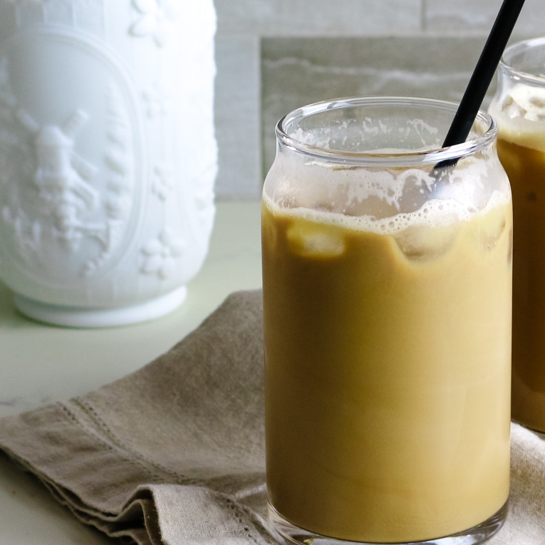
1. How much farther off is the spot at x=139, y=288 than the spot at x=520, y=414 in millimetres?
131
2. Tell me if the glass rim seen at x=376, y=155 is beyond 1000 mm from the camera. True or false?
false
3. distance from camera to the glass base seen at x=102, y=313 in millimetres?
715
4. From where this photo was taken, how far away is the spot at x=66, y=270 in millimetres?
688
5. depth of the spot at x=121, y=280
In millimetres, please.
699
